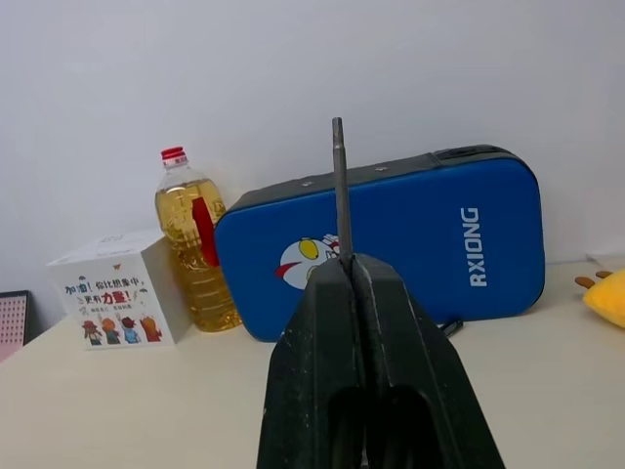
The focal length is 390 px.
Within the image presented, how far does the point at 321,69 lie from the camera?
1.711ft

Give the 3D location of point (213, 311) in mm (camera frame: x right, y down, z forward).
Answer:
(-136, 108, 559)

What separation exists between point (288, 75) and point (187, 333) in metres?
0.404

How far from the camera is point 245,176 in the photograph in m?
0.591

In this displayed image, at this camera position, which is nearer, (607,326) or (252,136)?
(607,326)

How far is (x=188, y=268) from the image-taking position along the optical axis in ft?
1.801

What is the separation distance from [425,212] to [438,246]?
1.69 inches

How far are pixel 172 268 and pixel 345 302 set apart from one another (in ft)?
1.782

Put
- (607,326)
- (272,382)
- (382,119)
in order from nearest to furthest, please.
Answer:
(272,382) < (607,326) < (382,119)

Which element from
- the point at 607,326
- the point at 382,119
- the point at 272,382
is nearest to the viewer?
the point at 272,382

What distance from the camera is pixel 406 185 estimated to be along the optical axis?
0.400 metres

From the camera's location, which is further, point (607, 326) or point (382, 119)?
point (382, 119)

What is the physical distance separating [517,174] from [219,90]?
1.339 ft

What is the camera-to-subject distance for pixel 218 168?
0.595m

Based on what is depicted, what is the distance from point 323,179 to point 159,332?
0.326 m

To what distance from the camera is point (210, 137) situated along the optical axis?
22.89 inches

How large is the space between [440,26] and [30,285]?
0.873m

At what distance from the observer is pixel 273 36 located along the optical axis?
51.9 centimetres

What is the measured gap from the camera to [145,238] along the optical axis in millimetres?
587

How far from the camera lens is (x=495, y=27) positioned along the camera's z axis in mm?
465

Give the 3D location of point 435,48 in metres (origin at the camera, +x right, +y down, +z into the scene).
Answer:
(0.162, -0.240, 0.486)

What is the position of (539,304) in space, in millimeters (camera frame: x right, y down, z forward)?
(278, 81, 459)
